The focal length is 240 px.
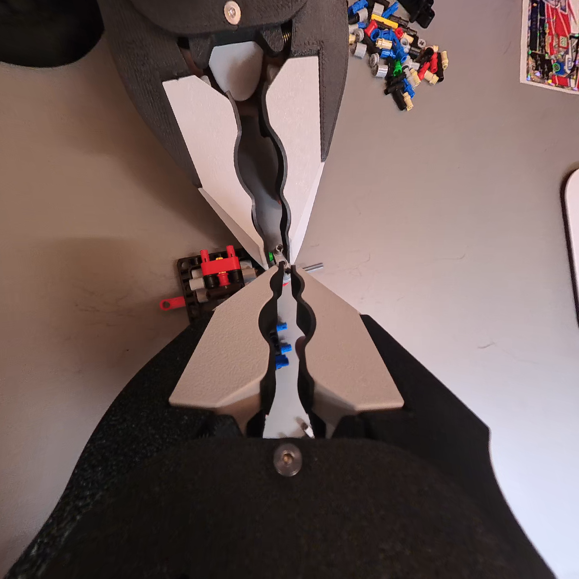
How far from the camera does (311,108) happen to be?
0.11 m

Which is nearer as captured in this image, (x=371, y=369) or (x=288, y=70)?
(x=371, y=369)

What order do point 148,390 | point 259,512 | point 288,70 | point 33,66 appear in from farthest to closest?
point 33,66
point 288,70
point 148,390
point 259,512

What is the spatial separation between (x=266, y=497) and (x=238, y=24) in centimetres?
14.3

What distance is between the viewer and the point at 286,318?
18.1 cm

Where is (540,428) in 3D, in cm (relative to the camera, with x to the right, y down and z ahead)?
(21.3, 11.7, 20.6)

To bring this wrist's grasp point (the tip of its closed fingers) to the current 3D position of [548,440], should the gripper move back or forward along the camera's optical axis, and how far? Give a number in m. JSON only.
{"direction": "forward", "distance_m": 0.053}

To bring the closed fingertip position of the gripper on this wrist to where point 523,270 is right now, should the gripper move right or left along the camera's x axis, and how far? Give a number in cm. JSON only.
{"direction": "right", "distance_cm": 20.2}

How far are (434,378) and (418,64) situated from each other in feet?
0.83

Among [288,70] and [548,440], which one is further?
[548,440]

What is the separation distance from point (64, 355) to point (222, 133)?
6.78 inches

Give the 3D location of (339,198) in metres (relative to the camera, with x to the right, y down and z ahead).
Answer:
(0.039, -0.071, 0.191)

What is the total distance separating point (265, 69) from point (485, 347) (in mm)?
248

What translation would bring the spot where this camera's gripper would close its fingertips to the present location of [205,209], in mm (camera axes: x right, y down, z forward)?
(-61, -44, 24)

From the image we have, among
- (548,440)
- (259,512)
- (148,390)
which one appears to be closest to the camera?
(259,512)

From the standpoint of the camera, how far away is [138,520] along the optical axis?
0.137 ft

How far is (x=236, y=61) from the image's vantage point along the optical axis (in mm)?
111

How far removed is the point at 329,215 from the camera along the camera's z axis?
0.621 feet

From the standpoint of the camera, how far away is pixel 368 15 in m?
0.20

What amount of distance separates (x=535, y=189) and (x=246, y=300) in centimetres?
27.7

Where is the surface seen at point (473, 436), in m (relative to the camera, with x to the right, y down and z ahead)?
(0.043, 0.035, 0.057)

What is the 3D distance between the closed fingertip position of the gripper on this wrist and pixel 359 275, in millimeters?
67

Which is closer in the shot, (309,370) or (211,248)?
(309,370)

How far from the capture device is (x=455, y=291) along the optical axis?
0.20 meters

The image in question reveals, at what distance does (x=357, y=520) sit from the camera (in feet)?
0.14

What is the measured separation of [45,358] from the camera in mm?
159

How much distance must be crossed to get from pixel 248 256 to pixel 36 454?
0.19m
